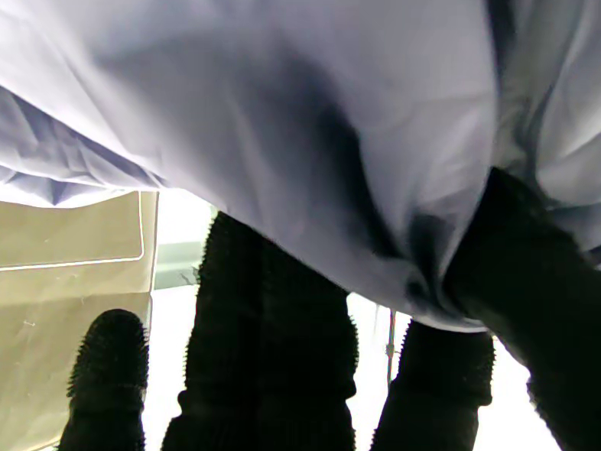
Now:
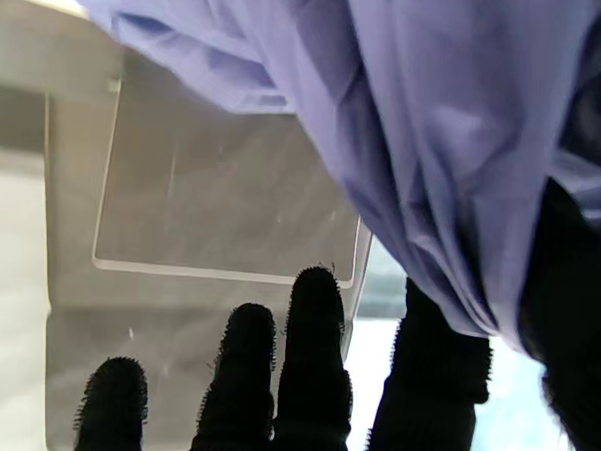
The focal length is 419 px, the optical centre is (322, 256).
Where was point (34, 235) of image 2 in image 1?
out of view
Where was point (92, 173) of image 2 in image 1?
out of view
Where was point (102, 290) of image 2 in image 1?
out of view
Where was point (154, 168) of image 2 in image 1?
out of view
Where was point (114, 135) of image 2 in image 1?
out of view
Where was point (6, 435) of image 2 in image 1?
out of view
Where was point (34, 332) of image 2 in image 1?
out of view
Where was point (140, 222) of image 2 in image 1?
out of view
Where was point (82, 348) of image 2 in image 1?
out of view
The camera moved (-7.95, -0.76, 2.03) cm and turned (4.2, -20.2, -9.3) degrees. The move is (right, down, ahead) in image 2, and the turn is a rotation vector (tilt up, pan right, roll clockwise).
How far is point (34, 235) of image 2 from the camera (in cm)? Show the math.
Match in image 1: out of view, so can't triangulate
Depth by eye ≈ 40.0 cm
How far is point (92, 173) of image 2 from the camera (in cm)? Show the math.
Match in image 1: out of view, so can't triangulate
Depth by eye ≈ 40.2 cm
